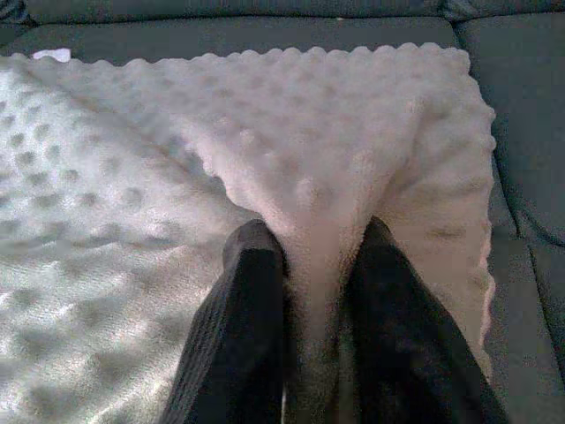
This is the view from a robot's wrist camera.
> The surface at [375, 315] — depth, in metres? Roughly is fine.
0.06 m
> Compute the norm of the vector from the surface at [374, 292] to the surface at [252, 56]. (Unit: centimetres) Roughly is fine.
18 cm
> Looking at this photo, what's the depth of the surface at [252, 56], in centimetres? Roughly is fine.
20 cm
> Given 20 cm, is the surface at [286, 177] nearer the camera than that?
Yes
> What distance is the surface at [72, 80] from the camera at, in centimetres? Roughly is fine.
20 cm
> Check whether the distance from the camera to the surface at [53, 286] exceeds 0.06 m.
Yes
